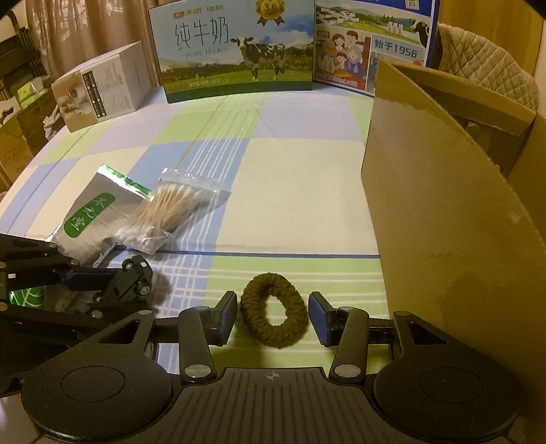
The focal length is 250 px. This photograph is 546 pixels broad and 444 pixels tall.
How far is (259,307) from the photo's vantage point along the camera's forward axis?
16.9 centimetres

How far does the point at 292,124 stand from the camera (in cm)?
32.7

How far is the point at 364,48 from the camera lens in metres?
0.335

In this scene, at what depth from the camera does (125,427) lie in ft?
0.110

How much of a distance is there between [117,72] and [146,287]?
42.8 centimetres

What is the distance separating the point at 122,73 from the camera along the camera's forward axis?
1.115 ft

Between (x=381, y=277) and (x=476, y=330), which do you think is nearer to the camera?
(x=476, y=330)

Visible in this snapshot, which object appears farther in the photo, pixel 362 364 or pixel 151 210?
pixel 151 210

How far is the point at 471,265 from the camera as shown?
7.1 cm

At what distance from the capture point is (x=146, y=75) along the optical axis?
443mm

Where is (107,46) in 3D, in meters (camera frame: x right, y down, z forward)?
(-0.945, -1.095, 0.923)

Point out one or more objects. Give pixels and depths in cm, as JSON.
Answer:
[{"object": "checked tabletop", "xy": [290, 178], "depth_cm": 25.6}, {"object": "brown scrunchie", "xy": [273, 313], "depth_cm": 17.0}]

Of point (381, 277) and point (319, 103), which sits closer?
point (381, 277)

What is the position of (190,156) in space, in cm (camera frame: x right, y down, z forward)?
(-10.0, -9.7, 29.0)

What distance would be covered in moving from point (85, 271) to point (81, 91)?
440mm

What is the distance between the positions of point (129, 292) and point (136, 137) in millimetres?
291

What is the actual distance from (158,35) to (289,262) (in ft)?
1.404

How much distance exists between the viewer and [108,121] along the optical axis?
0.399 metres
